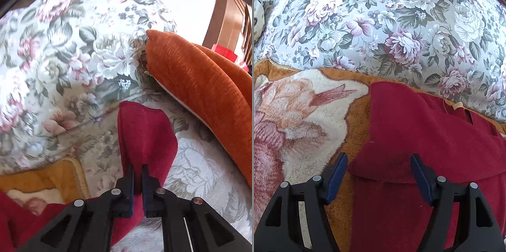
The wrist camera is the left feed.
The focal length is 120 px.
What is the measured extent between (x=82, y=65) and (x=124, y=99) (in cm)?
12.2

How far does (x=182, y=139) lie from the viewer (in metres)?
0.194

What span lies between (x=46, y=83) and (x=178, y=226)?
282 millimetres

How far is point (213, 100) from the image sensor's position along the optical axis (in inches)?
6.07

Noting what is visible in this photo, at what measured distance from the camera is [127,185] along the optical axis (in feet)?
0.276

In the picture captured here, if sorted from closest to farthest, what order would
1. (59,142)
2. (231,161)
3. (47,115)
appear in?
(231,161), (47,115), (59,142)

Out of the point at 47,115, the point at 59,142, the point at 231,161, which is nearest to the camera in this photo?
the point at 231,161

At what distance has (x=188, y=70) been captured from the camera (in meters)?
0.178

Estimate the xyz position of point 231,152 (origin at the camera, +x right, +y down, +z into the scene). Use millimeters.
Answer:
(177, 40, 138)

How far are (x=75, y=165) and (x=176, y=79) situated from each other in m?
0.256

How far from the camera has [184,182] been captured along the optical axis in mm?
142

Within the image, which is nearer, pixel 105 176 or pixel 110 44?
pixel 105 176

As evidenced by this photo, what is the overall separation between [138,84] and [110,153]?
6.97 inches

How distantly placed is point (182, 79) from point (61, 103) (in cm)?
23.7

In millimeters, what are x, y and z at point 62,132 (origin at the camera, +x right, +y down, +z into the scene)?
(-134, 11, 229)

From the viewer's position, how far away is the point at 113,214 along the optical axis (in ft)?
0.202

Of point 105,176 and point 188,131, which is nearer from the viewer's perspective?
point 105,176

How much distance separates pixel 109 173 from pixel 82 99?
0.504 feet

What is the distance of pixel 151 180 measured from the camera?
0.291 ft

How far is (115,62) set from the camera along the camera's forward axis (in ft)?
0.785

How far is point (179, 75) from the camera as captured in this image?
196 mm

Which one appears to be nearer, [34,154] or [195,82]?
[195,82]

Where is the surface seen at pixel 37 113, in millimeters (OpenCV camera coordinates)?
(-183, -30, 198)
